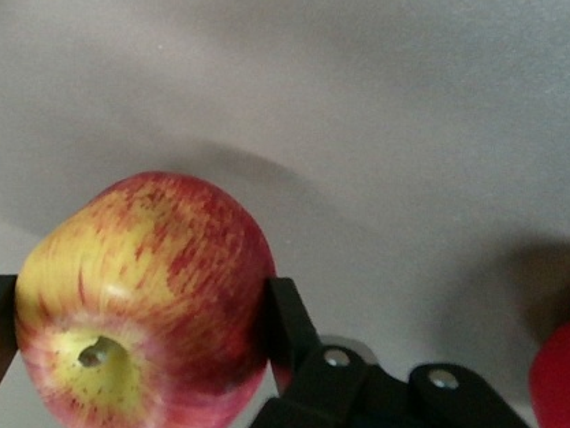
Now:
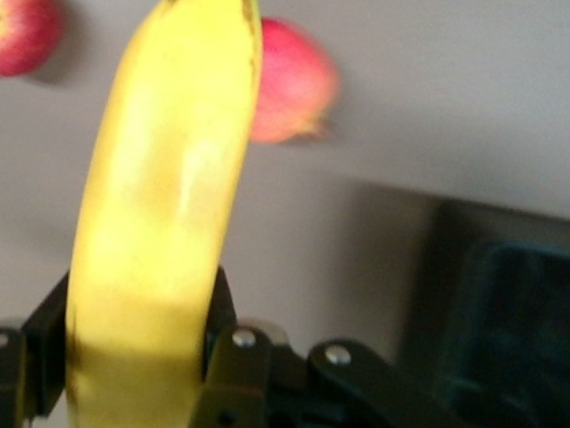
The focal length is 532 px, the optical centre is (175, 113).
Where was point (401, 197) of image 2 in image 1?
out of view
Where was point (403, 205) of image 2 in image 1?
out of view
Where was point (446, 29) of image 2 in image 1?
out of view
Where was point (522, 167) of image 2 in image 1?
out of view
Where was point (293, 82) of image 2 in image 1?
out of view
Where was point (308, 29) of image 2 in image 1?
out of view
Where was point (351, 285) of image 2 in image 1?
out of view
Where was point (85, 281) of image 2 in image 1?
moved
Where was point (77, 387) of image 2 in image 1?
moved
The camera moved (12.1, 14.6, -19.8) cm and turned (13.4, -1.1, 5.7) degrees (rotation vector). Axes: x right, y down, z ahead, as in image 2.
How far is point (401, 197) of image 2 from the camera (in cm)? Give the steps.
In image 1: out of view, so can't triangulate
Depth by eye ~ 37.2 cm
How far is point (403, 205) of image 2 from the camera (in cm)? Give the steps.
In image 1: out of view, so can't triangulate
Depth by eye ~ 37.3 cm
